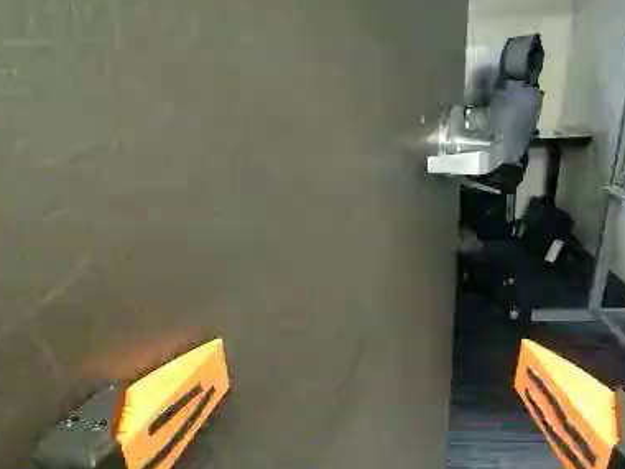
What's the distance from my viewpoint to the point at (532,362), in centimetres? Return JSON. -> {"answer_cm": 15.4}
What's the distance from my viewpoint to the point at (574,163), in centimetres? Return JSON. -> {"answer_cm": 240.5}
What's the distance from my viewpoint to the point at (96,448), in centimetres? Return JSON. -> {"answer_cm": 11.6}
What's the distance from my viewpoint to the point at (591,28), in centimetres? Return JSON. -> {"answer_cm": 221.3}
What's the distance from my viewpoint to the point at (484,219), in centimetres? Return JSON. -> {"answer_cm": 168.0}
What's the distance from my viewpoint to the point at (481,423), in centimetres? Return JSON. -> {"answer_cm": 121.4}
